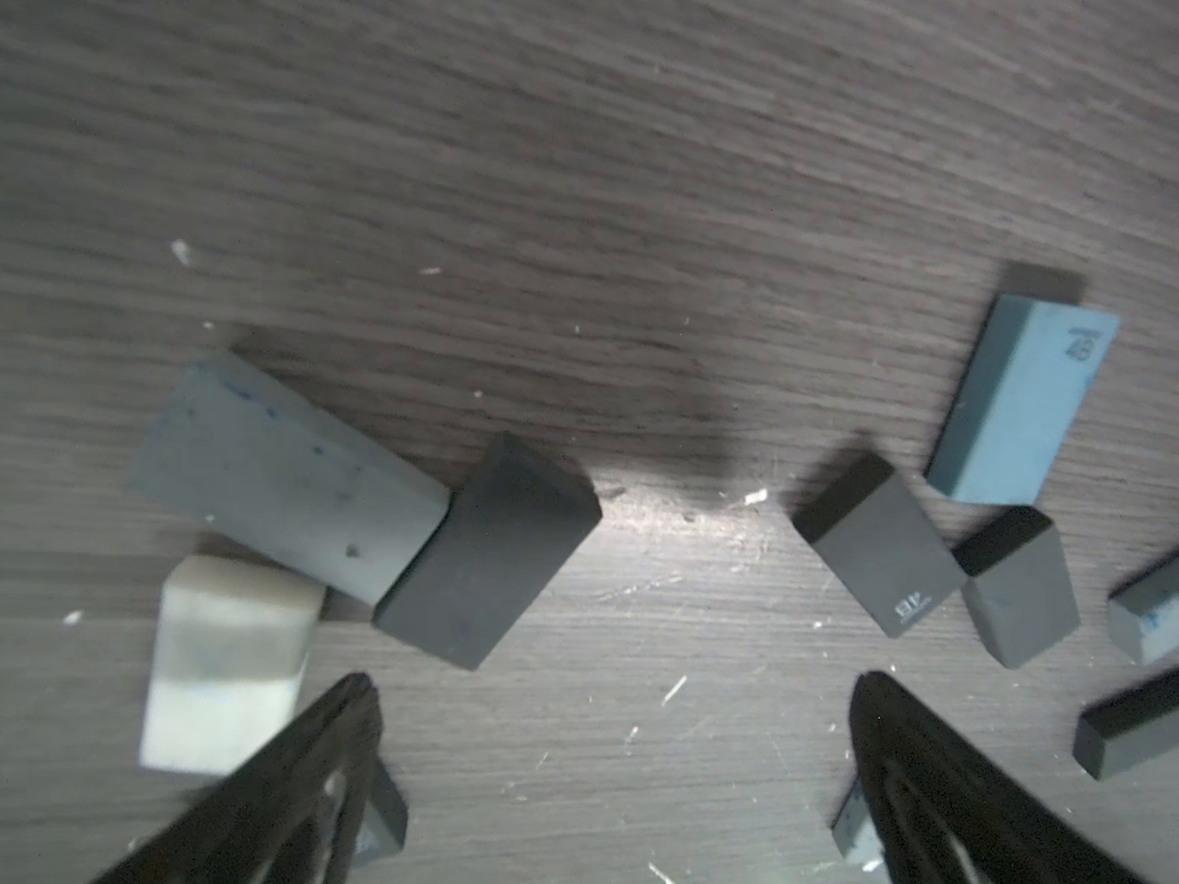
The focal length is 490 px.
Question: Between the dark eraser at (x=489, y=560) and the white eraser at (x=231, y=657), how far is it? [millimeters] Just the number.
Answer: 52

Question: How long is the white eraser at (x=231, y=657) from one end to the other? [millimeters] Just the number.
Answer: 45

